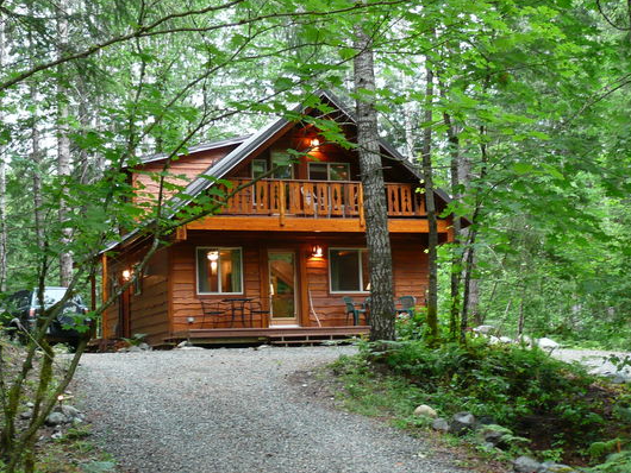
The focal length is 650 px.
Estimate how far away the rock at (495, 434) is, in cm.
640.2
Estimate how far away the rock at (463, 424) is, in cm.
672.7
